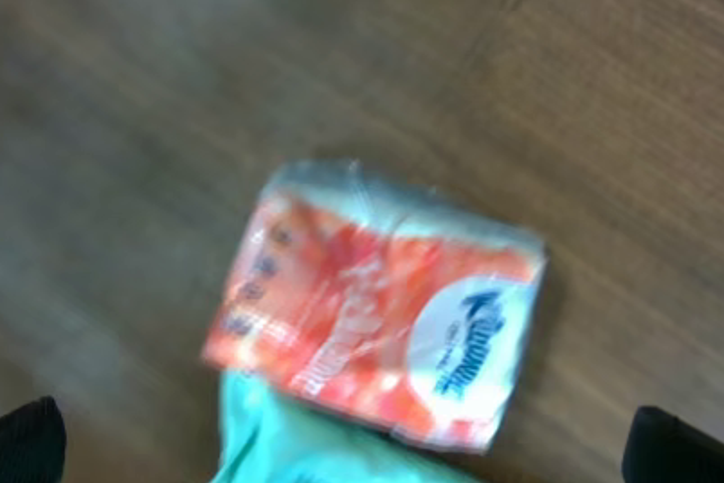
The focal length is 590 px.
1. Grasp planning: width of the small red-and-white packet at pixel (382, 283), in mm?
Roughly 71 mm.
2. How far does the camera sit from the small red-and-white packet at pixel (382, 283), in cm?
Roughly 13.7 cm.
